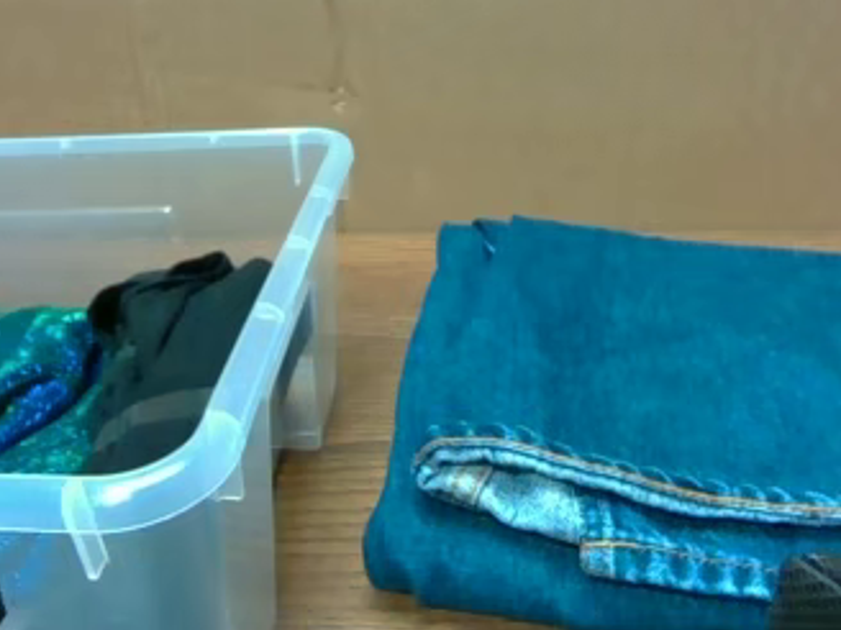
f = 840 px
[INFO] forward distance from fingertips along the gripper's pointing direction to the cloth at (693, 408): 219 mm
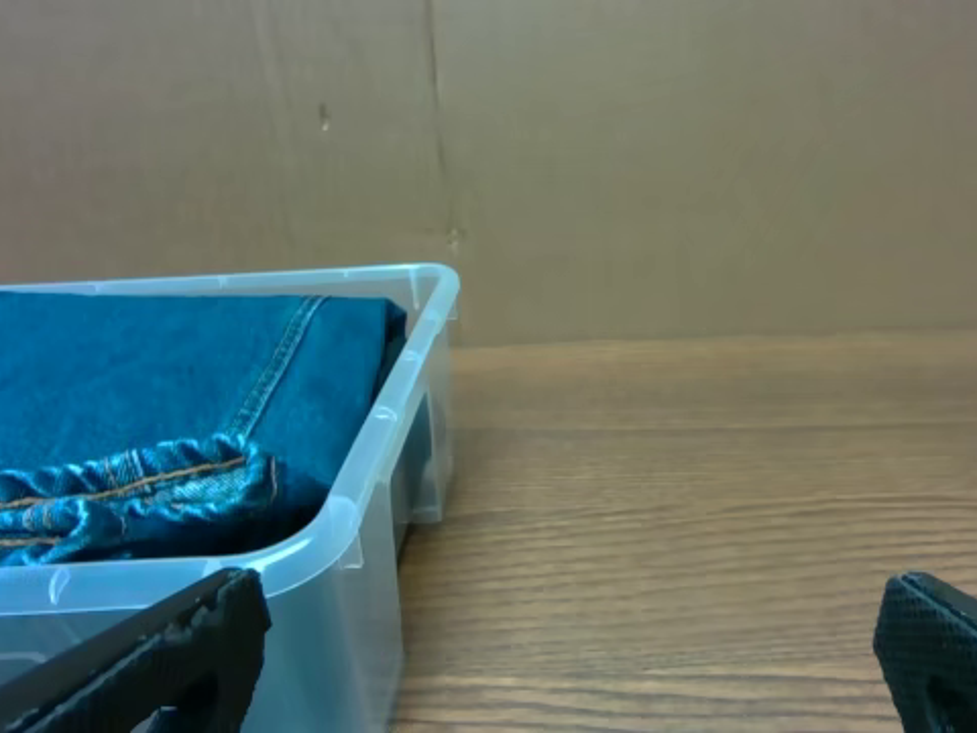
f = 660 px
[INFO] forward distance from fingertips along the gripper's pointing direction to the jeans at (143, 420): 181 mm
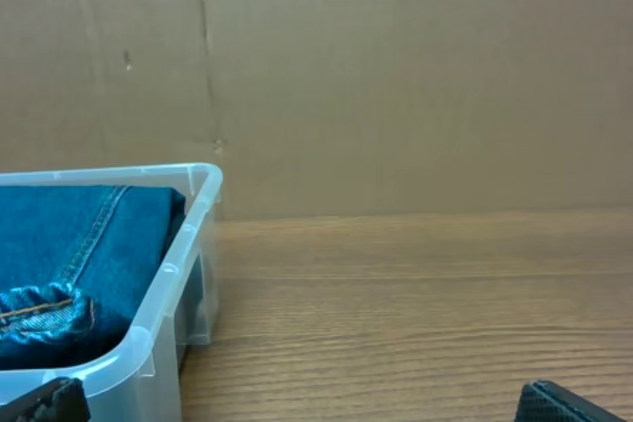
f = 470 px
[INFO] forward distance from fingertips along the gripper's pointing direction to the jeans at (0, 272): 182 mm
